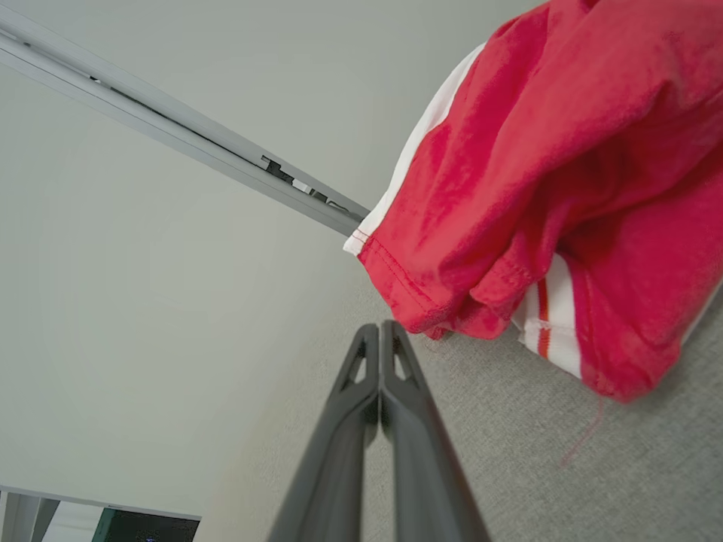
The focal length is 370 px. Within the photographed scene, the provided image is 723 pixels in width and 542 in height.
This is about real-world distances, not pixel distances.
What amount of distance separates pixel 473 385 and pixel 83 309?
0.600 m

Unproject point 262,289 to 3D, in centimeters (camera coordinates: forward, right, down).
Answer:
(60.0, -15.9, 3.0)

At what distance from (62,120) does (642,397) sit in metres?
0.587

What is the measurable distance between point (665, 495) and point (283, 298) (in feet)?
1.806

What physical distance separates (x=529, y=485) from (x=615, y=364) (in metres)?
0.066

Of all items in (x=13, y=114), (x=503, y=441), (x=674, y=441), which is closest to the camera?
(x=674, y=441)

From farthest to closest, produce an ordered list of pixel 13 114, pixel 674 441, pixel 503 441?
pixel 13 114 > pixel 503 441 > pixel 674 441

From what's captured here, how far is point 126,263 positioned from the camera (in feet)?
1.771

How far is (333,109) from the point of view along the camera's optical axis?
0.491 metres

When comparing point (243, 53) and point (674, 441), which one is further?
point (243, 53)

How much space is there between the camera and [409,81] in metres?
0.481

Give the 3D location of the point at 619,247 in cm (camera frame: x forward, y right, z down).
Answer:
(13.8, 10.0, -0.9)

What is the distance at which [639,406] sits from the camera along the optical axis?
131 millimetres

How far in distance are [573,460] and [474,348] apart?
0.082m

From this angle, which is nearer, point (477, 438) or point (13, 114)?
point (477, 438)

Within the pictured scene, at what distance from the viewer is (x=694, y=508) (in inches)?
4.15

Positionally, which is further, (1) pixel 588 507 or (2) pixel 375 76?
(2) pixel 375 76

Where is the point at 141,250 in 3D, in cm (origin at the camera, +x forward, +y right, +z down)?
(53.3, -31.3, -3.0)

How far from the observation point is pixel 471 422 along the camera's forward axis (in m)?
0.195

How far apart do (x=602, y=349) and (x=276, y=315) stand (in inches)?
21.63

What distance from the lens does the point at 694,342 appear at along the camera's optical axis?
12.5cm

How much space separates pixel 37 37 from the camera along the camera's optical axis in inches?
14.97

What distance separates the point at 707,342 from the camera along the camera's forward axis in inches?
4.78
